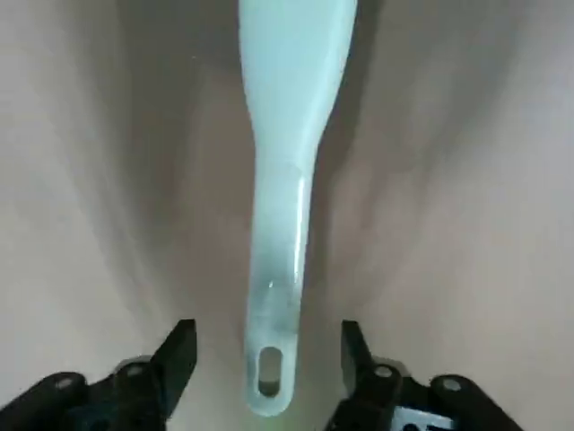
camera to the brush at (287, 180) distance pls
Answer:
139 mm
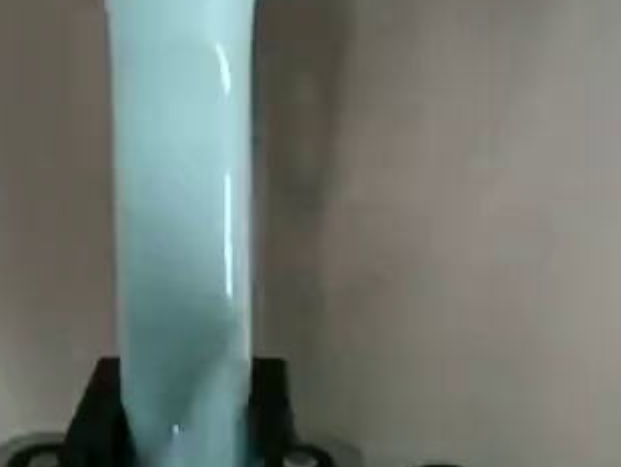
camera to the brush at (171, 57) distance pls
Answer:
124 mm
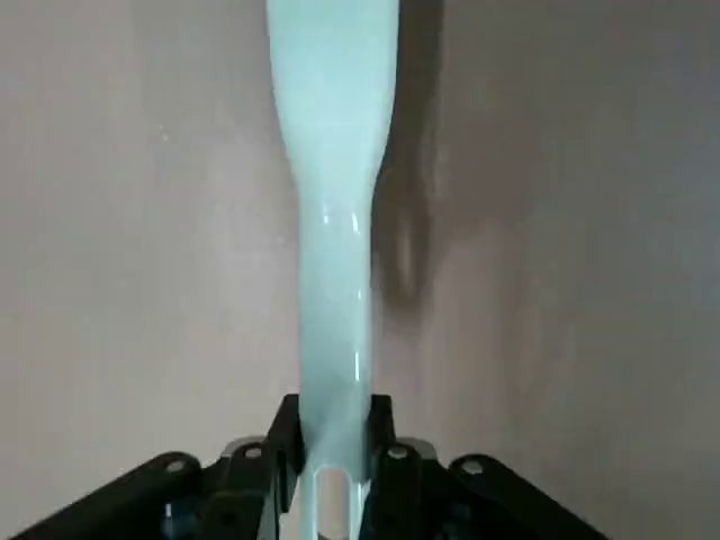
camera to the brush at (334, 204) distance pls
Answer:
130 mm
